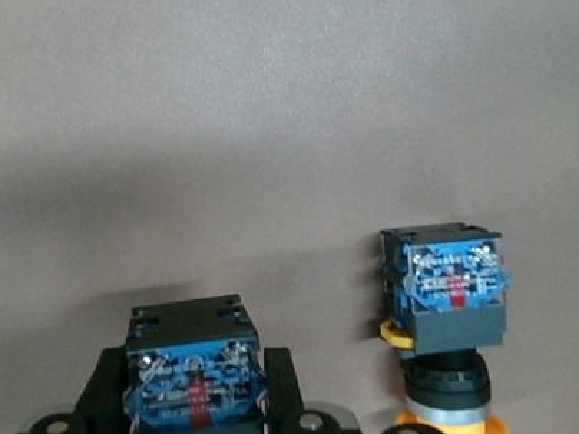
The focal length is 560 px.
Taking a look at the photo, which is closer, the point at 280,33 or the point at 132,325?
the point at 132,325

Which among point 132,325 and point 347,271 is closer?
point 132,325

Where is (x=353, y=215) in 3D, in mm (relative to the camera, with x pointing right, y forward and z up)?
(23, 211, 1)

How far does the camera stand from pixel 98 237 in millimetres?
195

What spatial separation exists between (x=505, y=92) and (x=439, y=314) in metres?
0.087

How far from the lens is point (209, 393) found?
0.458ft

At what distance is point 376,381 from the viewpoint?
8.83 inches

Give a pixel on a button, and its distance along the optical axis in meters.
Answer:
[191, 383], 0.138 meters

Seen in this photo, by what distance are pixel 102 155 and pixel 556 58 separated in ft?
0.565

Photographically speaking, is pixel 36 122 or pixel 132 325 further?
pixel 36 122

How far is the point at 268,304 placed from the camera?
211mm

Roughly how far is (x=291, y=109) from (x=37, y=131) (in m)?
0.090

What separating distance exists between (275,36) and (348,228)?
0.247ft

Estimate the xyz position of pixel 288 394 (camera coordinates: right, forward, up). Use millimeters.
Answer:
(0, 135, -42)

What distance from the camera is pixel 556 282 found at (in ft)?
0.757

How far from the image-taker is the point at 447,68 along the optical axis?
0.680 ft

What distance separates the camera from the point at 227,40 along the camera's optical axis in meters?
0.191

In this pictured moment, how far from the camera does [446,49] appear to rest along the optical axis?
0.675ft
